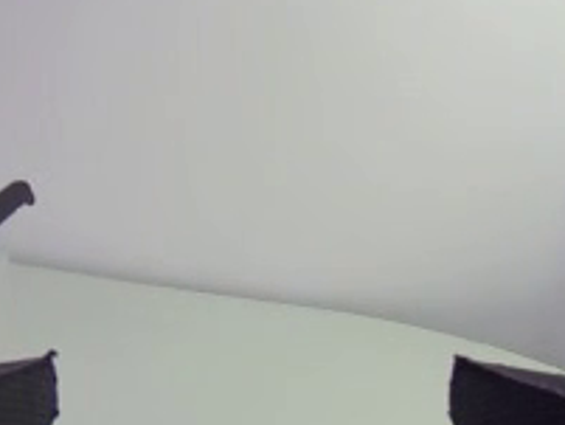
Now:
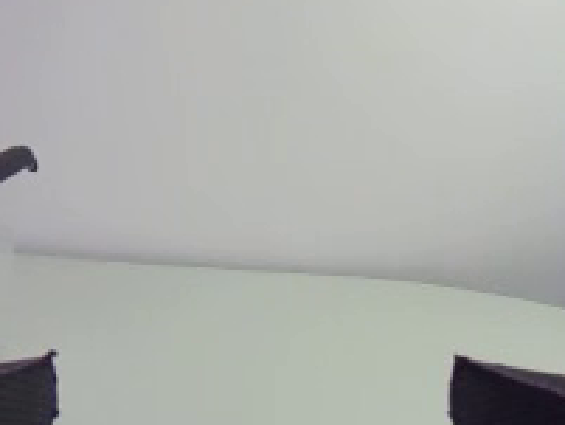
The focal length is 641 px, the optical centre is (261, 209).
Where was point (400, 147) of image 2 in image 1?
[382, 187]
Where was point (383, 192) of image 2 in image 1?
[362, 228]
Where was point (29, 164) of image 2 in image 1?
[27, 199]
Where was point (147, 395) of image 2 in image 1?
[126, 420]
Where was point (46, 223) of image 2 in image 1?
[41, 237]
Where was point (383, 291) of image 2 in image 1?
[354, 324]
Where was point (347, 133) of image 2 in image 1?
[331, 170]
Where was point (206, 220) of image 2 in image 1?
[190, 243]
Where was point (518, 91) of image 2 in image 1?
[501, 140]
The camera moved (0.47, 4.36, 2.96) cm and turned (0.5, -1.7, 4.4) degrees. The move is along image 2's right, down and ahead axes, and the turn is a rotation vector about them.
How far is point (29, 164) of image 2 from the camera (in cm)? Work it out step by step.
Match in image 1: (27, 199)
Lens distortion: too large to triangulate
Estimated depth ≈ 45.8 cm
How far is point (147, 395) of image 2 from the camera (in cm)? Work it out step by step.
Match in image 1: (126, 420)
Lens distortion: too large to triangulate
Estimated depth ≈ 48.2 cm
